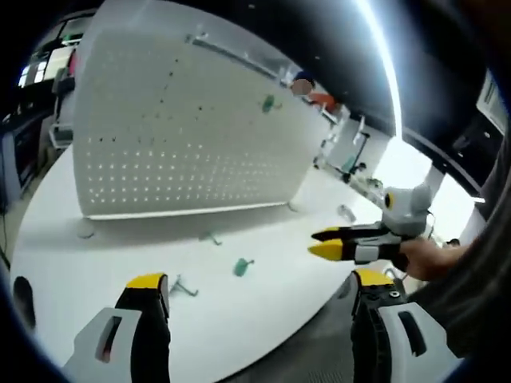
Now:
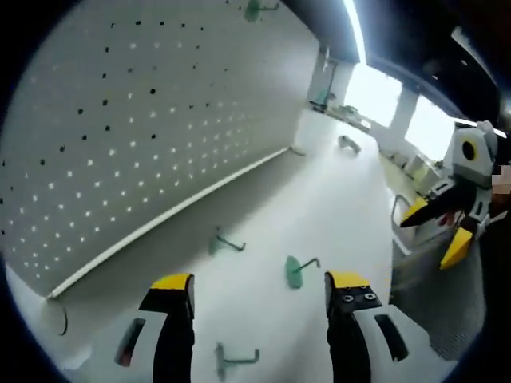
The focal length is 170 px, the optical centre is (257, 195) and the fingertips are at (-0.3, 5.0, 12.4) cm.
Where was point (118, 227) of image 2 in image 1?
[146, 205]
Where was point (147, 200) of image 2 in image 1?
[168, 199]
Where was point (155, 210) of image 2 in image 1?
[171, 206]
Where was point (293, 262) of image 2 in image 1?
[243, 261]
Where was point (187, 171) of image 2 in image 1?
[198, 193]
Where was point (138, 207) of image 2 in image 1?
[161, 200]
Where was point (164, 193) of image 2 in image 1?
[179, 200]
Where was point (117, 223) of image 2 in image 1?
[147, 202]
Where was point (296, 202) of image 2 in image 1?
[267, 236]
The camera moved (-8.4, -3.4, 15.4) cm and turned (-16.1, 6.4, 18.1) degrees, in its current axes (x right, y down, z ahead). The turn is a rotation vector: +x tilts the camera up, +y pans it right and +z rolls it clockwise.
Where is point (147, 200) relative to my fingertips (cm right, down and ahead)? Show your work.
Match in image 1: (168, 199)
Lens distortion: too large to triangulate
Depth: about 18.5 cm
Right of the camera: about -14.2 cm
Down from the camera: about 0.7 cm
Offset = (right, down, depth) - fingertips = (-14.2, 0.7, 18.5) - (-0.3, 5.0, 12.4) = (-13.9, -4.3, 6.1) cm
Is that point where the fingertips would close? no
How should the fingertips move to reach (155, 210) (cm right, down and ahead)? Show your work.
Match in image 1: (171, 206)
Lens distortion: too large to triangulate
Depth: about 20.4 cm
Right of the camera: about -14.2 cm
Down from the camera: about 2.1 cm
Offset = (right, down, depth) - fingertips = (-14.2, 2.1, 20.4) - (-0.3, 5.0, 12.4) = (-13.9, -2.9, 8.0) cm
Is that point where the fingertips would close? no
